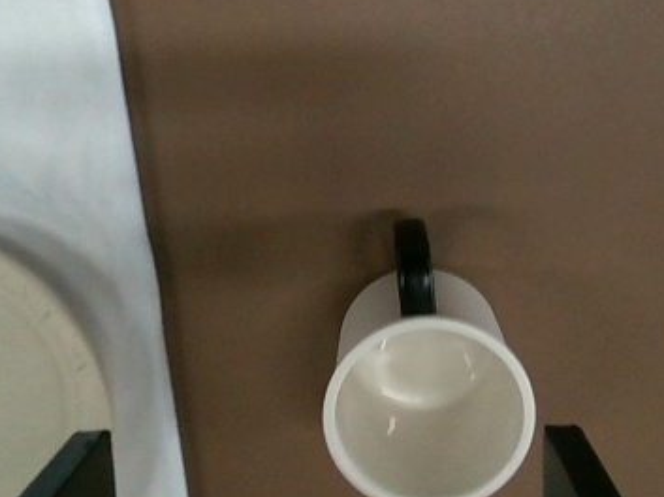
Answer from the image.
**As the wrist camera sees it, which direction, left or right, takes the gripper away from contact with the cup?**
left

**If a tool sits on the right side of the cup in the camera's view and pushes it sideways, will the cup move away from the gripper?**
no

